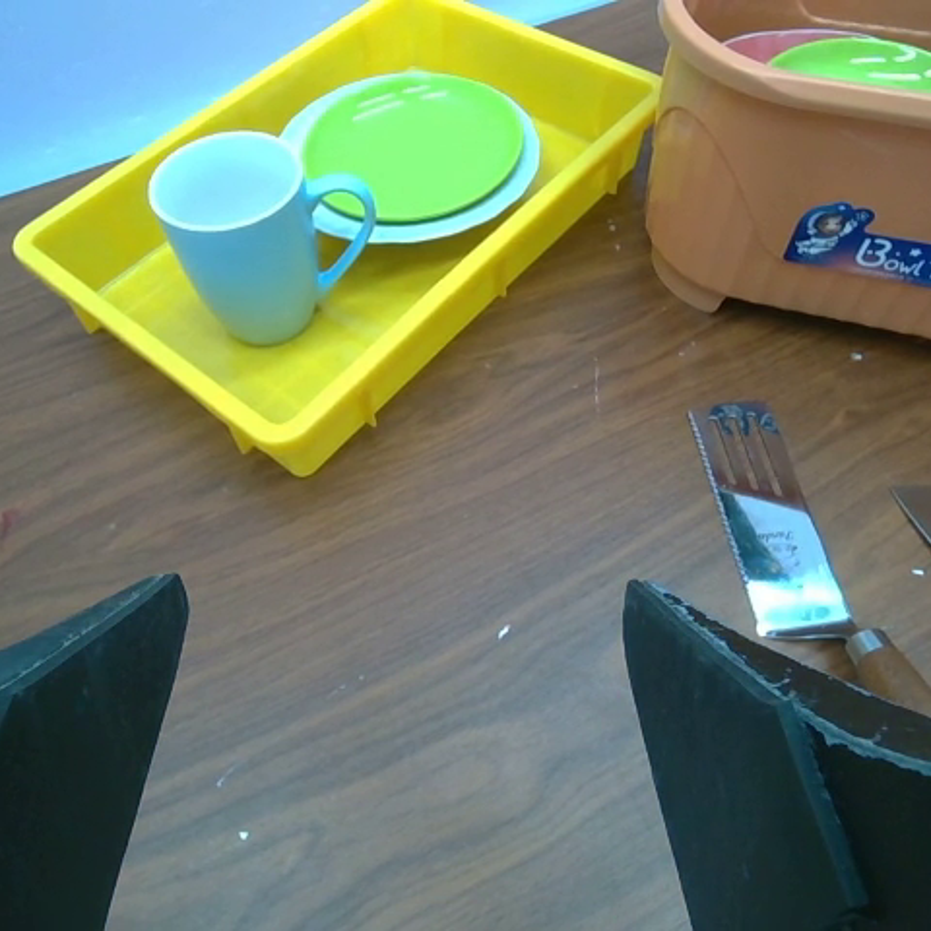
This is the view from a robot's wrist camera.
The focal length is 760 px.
the mug at (233,202) physical width:
11 cm
